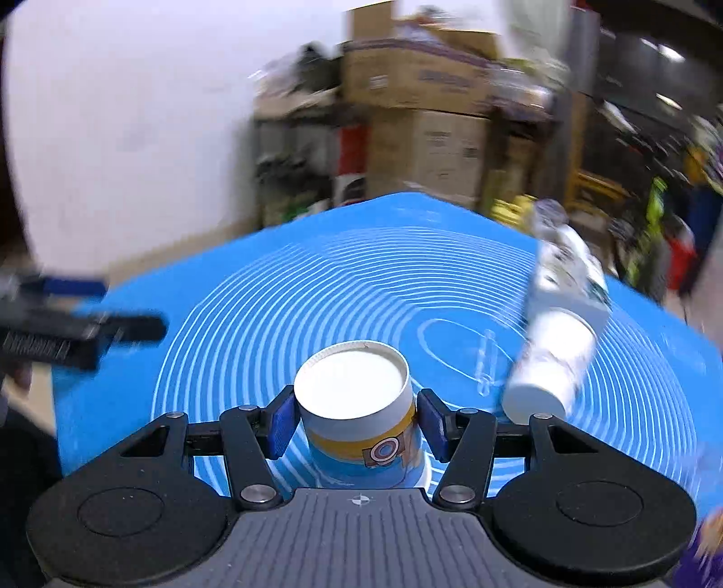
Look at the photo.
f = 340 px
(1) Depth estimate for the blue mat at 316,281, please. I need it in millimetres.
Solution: 381 millimetres
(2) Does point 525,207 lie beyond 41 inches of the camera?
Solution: yes
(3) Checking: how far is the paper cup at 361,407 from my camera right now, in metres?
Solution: 0.118 metres
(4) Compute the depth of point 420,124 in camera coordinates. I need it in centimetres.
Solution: 91.8 centimetres
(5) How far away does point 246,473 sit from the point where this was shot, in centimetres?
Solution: 6.5 centimetres
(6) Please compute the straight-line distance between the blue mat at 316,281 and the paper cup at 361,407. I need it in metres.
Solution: 0.278 metres
